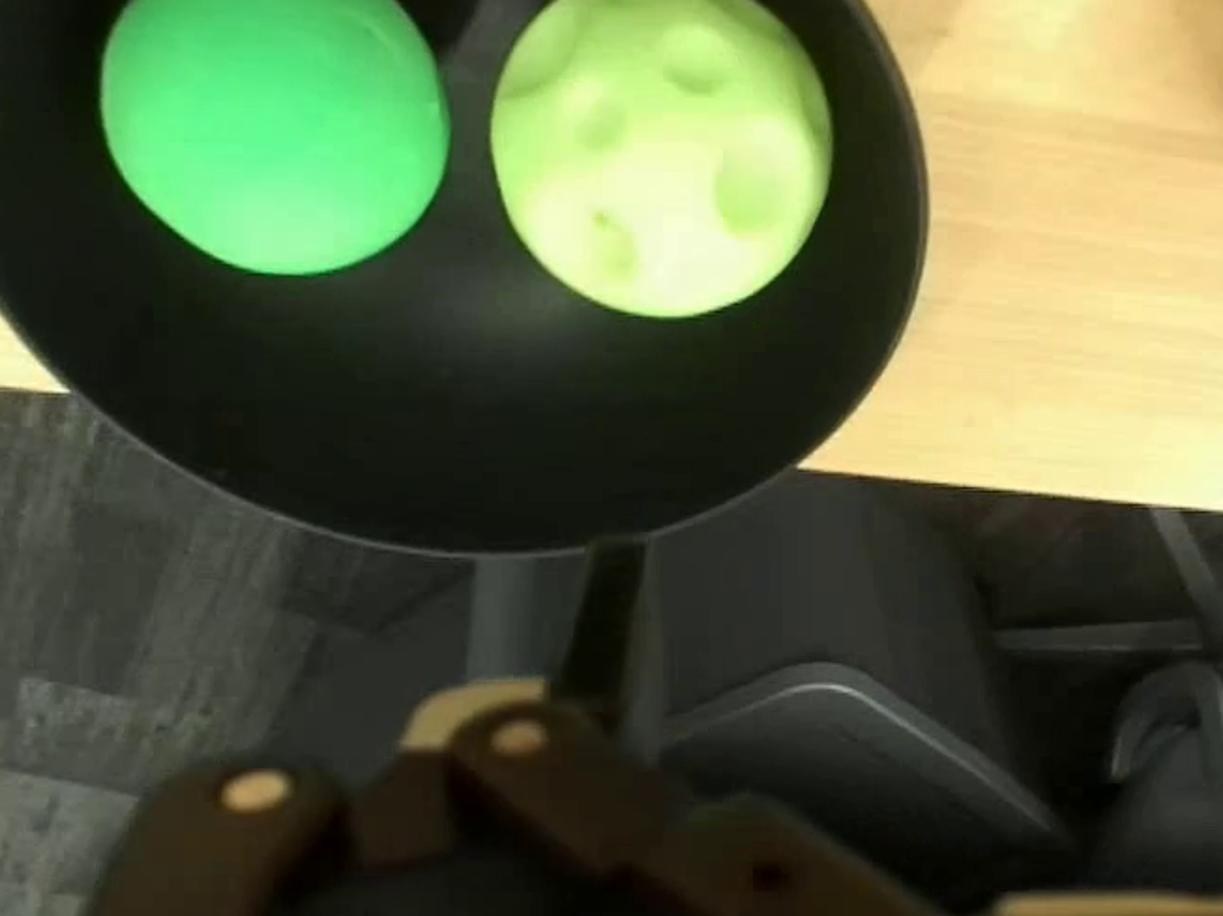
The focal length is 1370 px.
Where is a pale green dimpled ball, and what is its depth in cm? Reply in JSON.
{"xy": [658, 122], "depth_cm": 23.8}
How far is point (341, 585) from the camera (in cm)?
173.2
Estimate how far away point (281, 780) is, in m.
0.104
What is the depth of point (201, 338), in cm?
28.8
